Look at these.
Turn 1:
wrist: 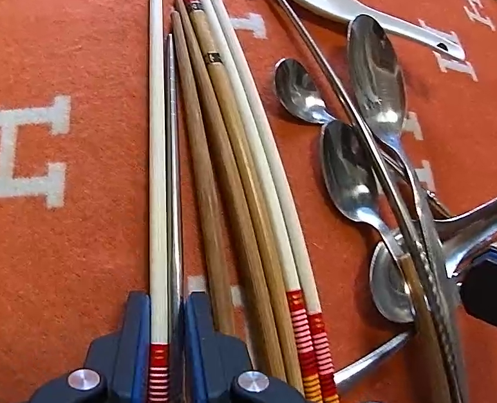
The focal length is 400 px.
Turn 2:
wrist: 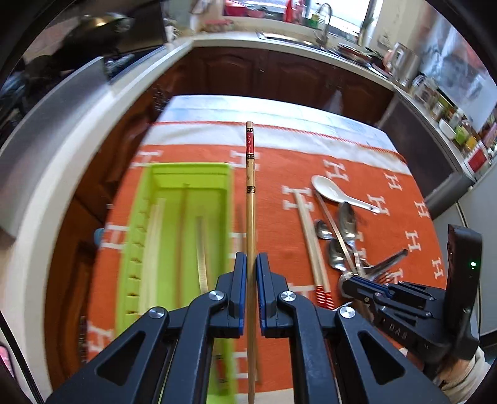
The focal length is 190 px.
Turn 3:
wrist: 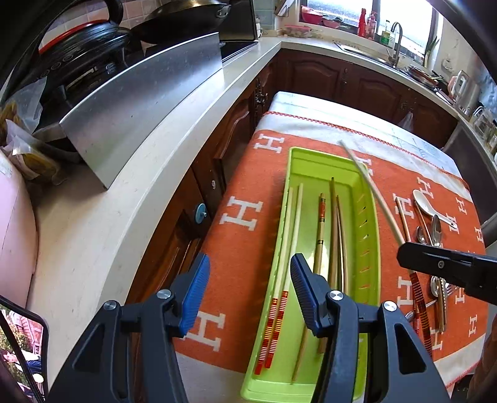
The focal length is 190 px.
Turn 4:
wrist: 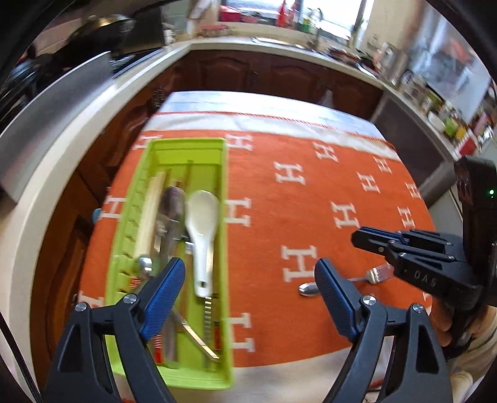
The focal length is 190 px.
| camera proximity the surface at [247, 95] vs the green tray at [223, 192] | The green tray at [223, 192] |
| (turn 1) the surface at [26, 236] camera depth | 4.6 in |
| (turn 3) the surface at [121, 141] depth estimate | 6.3 in |
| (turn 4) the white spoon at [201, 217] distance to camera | 8.5 in |
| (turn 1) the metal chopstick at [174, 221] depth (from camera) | 5.3 in |
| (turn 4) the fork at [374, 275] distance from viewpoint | 8.5 in |
